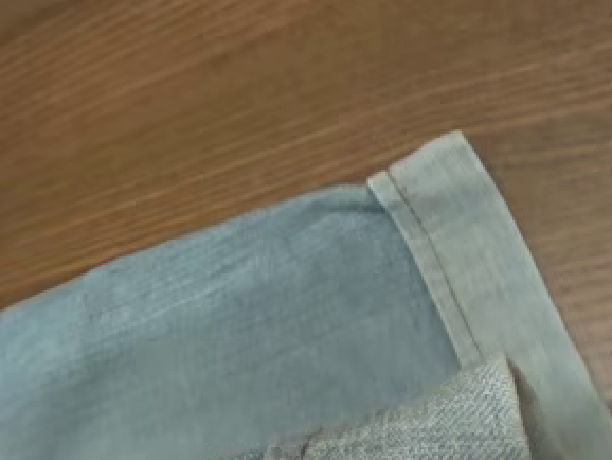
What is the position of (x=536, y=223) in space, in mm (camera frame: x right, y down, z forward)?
(77, -2, 225)

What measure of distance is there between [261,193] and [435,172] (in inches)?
2.78

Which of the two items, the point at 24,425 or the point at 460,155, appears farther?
the point at 24,425

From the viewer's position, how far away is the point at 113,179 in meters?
0.31

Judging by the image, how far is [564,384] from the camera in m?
0.20

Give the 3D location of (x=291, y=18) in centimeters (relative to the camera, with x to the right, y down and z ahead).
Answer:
(-0.6, -9.2, 30.7)

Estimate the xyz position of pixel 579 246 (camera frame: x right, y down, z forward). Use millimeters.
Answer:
(88, 6, 216)

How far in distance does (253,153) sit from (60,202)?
100 mm

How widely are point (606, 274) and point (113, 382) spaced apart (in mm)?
179

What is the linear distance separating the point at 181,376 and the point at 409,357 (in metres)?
0.09

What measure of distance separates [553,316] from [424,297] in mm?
40

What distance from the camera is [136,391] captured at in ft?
0.83

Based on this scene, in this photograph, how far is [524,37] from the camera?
0.837 feet

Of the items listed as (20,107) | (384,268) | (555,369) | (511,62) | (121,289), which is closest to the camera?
(555,369)

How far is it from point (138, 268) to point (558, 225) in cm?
16.3

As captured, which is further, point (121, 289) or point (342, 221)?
point (121, 289)

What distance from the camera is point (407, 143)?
258 millimetres

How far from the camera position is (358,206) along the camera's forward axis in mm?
249

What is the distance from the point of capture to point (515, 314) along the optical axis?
21.1 cm

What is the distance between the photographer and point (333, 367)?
222 mm

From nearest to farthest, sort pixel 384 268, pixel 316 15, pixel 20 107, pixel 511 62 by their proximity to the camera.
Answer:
pixel 384 268 < pixel 511 62 < pixel 316 15 < pixel 20 107

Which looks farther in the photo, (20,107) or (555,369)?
(20,107)

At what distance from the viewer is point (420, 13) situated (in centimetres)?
27.9
